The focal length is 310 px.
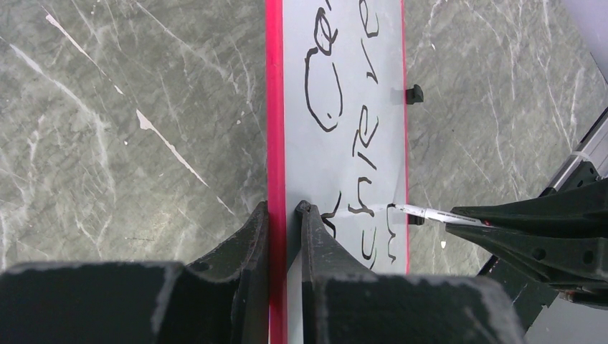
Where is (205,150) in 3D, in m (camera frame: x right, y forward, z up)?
(-0.101, 0.320, 0.024)

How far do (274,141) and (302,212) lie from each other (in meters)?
0.032

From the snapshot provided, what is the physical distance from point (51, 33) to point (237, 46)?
6.61 inches

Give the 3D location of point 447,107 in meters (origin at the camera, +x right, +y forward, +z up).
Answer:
(0.195, 0.417, 0.089)

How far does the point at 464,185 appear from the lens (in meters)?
0.422

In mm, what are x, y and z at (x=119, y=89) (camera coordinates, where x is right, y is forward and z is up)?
(-178, 296, 82)

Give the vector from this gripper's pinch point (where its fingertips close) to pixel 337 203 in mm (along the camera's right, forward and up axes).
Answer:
(26, 32, 0)

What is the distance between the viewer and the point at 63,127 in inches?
11.09

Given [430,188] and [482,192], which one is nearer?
[430,188]

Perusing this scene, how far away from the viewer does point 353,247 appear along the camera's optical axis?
0.669 feet

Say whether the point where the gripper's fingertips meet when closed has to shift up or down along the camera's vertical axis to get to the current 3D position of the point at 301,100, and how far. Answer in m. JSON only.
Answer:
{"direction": "up", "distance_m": 0.052}

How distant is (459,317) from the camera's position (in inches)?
1.24

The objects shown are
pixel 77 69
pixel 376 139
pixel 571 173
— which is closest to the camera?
pixel 376 139

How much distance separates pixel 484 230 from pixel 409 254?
0.538 ft

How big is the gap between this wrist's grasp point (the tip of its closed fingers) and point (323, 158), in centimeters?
3.4

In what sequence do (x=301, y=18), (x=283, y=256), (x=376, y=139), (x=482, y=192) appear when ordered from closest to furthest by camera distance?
(x=283, y=256), (x=301, y=18), (x=376, y=139), (x=482, y=192)

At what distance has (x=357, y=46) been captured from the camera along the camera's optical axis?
0.218 metres

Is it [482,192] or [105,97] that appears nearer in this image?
[105,97]

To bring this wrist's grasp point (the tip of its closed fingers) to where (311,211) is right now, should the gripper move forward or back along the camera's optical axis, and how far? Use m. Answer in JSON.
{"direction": "back", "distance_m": 0.020}

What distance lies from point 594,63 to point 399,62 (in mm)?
422

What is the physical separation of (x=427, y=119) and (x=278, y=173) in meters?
0.337

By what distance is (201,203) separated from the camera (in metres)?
0.318

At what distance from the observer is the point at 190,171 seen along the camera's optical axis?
1.033ft

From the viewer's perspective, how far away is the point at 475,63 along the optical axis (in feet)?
1.422

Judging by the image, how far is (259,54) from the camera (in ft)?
1.111

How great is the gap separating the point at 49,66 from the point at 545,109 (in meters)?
0.640

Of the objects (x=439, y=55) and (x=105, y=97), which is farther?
(x=439, y=55)
